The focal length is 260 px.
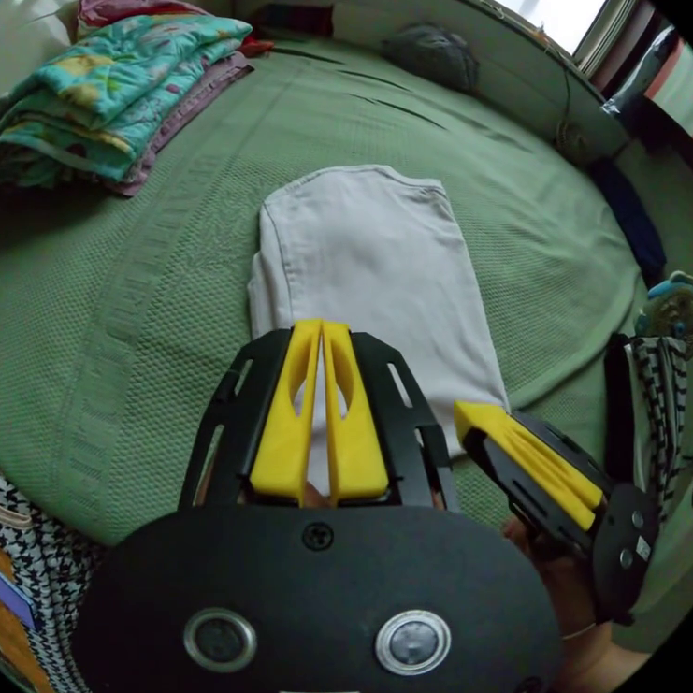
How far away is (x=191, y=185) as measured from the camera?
0.893 ft

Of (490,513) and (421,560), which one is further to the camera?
(490,513)

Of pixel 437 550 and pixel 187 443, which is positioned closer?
pixel 437 550

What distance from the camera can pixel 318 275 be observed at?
0.863 feet

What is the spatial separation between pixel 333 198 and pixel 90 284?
0.311 meters

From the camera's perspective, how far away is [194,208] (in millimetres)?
263

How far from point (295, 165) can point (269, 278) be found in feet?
0.695

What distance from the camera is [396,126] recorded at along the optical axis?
42.9 centimetres

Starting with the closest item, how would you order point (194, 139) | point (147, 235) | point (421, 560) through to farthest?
point (421, 560), point (147, 235), point (194, 139)

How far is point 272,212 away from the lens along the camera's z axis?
0.269 metres

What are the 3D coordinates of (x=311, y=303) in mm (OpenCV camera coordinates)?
(-34, -42, 252)

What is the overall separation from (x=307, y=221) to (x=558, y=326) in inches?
16.54

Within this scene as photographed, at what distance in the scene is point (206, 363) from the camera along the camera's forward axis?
22.2 cm

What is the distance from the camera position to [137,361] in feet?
0.677

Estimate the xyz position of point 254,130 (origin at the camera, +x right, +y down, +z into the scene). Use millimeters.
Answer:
(-147, -365, 334)

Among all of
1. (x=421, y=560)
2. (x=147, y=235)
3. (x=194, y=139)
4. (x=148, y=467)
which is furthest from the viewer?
(x=194, y=139)

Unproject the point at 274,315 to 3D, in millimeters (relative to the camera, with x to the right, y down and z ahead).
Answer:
(-67, -29, 239)

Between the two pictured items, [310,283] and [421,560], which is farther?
[310,283]

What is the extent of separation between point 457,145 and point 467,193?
0.203 metres

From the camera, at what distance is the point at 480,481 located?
10.36 inches

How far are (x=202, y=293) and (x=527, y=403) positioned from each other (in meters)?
0.413

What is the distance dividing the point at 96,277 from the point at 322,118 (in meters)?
0.466

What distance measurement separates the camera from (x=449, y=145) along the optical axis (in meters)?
0.456
